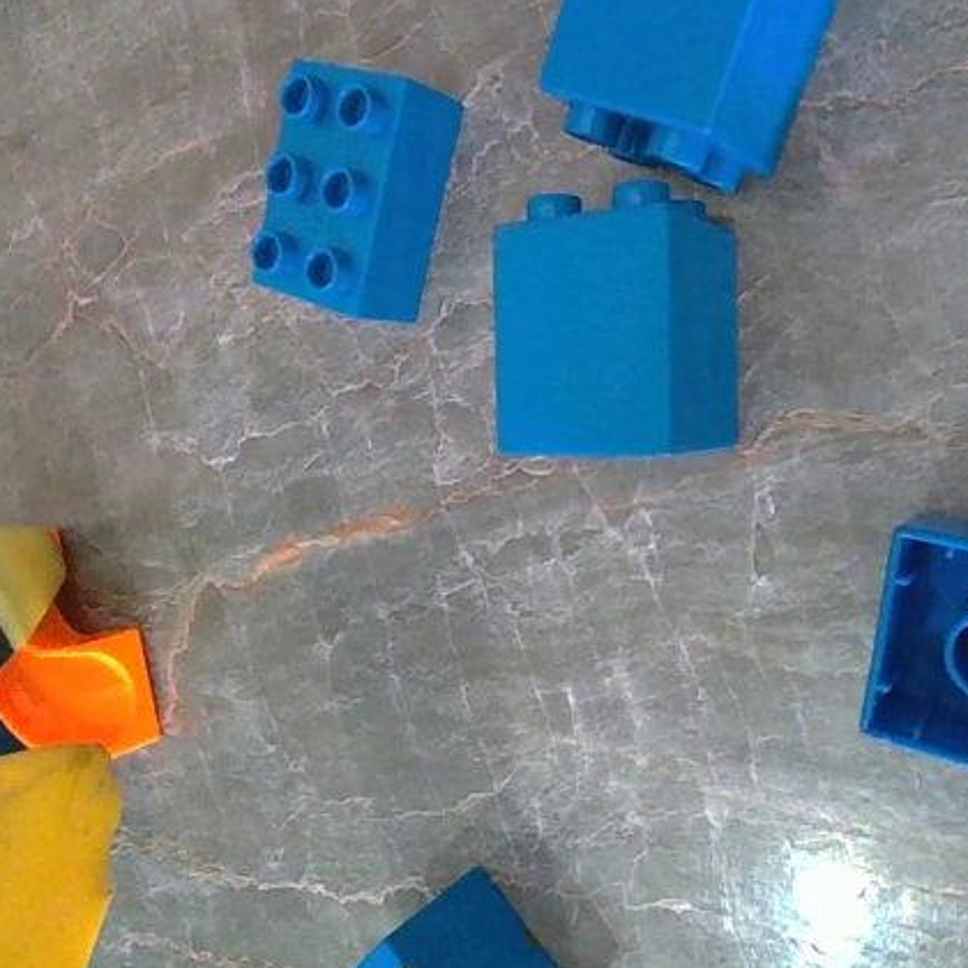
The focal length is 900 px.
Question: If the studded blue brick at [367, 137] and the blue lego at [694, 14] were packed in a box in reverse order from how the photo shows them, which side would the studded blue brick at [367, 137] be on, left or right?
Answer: Right.

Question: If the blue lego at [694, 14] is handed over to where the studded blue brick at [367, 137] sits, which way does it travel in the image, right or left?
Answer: Left.

